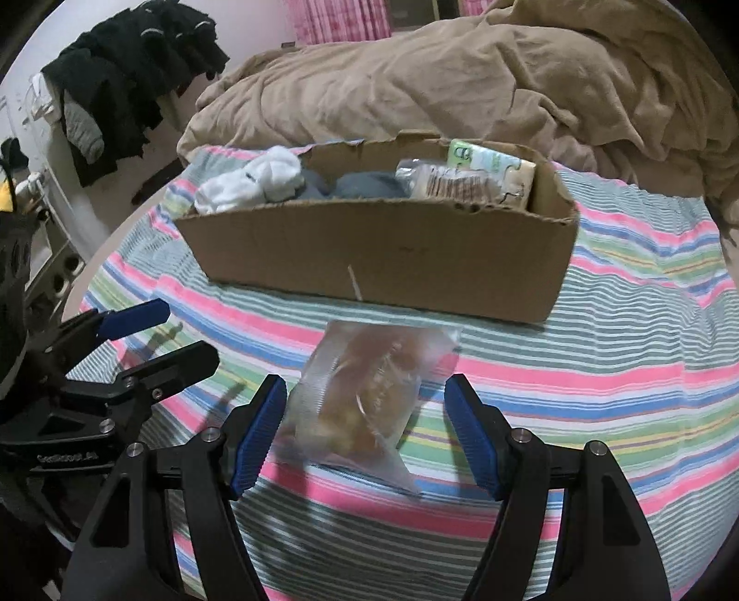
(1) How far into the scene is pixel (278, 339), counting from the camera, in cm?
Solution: 17.2 cm
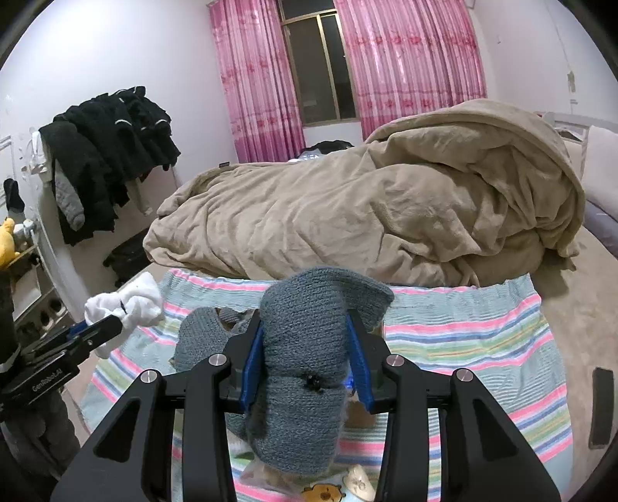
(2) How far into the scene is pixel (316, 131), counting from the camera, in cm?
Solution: 255.4 cm
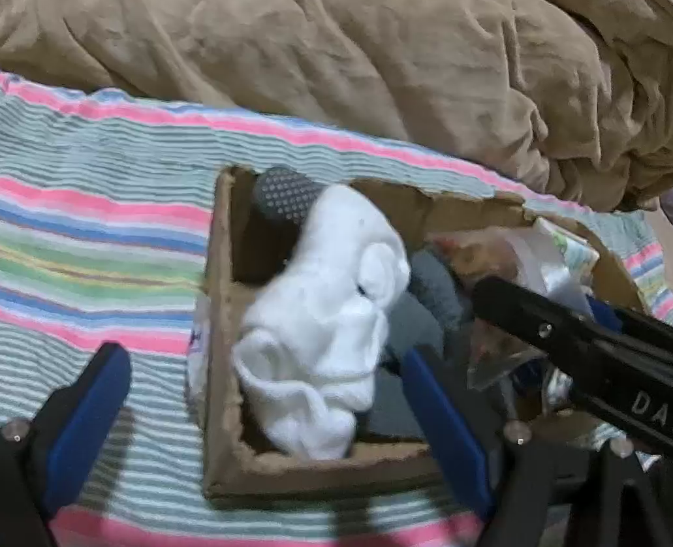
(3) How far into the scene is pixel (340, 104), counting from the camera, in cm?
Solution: 31.5 cm
